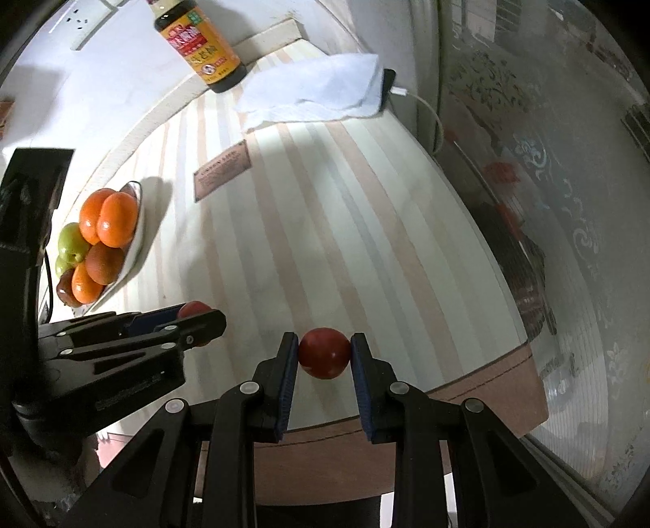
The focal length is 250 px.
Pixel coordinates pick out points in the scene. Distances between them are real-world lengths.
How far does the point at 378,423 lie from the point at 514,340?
0.408 feet

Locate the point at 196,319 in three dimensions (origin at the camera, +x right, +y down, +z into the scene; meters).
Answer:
(-0.077, 0.026, 0.137)

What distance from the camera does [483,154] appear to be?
0.28 meters

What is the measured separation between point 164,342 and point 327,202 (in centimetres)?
14.5

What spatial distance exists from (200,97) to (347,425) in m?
0.48

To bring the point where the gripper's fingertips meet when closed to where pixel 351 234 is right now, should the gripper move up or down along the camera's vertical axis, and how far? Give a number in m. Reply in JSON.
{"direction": "up", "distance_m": 0.065}

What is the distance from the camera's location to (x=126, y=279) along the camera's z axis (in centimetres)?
25.0

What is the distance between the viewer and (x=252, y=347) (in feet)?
0.58

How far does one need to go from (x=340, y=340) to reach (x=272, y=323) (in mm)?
79

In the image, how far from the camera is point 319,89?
19.2cm

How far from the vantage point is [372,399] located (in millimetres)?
72

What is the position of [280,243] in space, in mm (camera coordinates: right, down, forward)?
(-33, -25, 189)

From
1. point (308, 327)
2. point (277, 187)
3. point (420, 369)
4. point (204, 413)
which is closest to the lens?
point (204, 413)

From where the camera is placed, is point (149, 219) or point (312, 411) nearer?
point (312, 411)

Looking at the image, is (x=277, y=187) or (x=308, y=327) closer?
(x=308, y=327)

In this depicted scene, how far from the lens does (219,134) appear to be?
250 millimetres

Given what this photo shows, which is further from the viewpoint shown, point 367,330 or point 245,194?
point 245,194

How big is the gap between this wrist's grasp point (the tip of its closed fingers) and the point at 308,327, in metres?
0.04

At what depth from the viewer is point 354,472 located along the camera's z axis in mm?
137

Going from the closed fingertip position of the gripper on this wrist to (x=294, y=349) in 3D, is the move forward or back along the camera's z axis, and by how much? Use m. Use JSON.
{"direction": "back", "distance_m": 0.025}

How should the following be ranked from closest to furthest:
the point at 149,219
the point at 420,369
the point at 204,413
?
the point at 204,413 → the point at 420,369 → the point at 149,219

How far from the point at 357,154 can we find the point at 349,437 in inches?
8.32

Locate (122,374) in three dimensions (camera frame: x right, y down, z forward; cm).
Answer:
(-6.9, 3.4, 6.0)

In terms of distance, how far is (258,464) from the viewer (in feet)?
0.51

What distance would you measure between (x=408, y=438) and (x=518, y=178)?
0.33 metres

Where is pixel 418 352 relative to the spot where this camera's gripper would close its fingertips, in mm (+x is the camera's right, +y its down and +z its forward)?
(58, 11, 15)

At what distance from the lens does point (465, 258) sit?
0.15m
